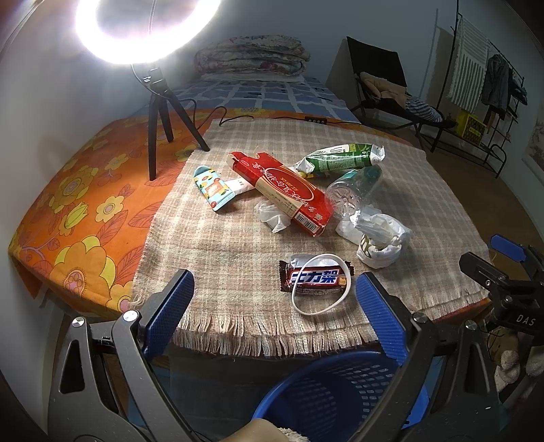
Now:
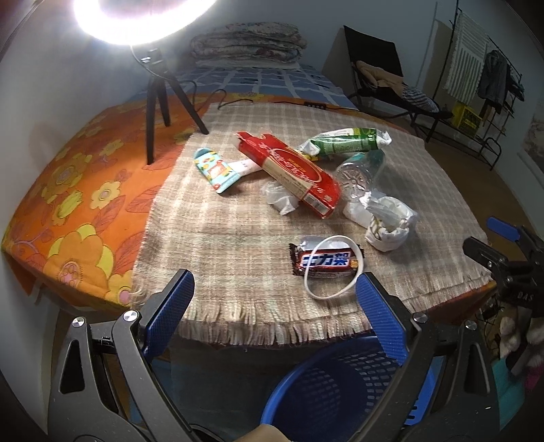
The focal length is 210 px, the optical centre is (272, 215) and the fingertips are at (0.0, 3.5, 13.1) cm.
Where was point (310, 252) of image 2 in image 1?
[299, 270]
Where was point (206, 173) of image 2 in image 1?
[204, 191]
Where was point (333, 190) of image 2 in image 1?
[324, 209]
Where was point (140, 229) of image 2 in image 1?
[141, 243]
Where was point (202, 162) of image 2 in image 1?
[201, 179]
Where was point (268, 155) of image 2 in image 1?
[260, 175]
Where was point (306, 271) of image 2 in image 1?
[294, 288]
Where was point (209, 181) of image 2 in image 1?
[207, 198]
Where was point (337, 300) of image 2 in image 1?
[324, 316]
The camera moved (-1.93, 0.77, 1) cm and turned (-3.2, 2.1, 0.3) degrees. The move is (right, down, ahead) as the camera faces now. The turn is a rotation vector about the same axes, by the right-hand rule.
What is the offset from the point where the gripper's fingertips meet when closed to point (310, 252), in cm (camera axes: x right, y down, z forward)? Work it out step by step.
Match in image 1: (299, 270)
Lens distortion: small
Corrected for the turn = (299, 270) rotated by (3.2, -2.1, -0.3) degrees = (291, 257)
Parallax in x = 291 − 310 = -19 px
Pixels from centre = 291 − 272 = 19 px
Depth = (focal length × move right − pixels from centre × move ahead) ÷ parallax = (210 × (-1.93) − 19 × 1) ÷ (-19) = (-405.3 − 19) ÷ (-19) = -424.3 ÷ (-19) = 22.3 cm
Right of the camera ≈ 4.2 cm
Down from the camera ≈ 4.1 cm
Offset = (right, down, depth) − fingertips = (4.2, 4.1, 22.3) − (0.0, 3.5, 13.1) = (4.2, 0.6, 9.2) cm
Would the fingertips close on that exact spot? no
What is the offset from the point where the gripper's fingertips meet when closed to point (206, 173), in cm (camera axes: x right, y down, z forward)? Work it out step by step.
Match in image 1: (204, 191)
Lens distortion: small
Corrected for the turn = (204, 191) rotated by (3.2, -2.1, -0.3) degrees = (195, 179)
Parallax in x = 195 − 206 = -11 px
Pixels from centre = 195 − 272 = -77 px
Depth = (focal length × move right − pixels from centre × move ahead) ÷ parallax = (210 × (-1.93) − (-77) × 1) ÷ (-11) = (-405.3 − (-77)) ÷ (-11) = -328.3 ÷ (-11) = 29.8 cm
Right of the camera ≈ -9.9 cm
Down from the camera ≈ -6.2 cm
Offset = (right, down, depth) − fingertips = (-9.9, -6.2, 29.8) − (0.0, 3.5, 13.1) = (-9.9, -9.7, 16.7) cm
Would the fingertips close on that exact spot? no
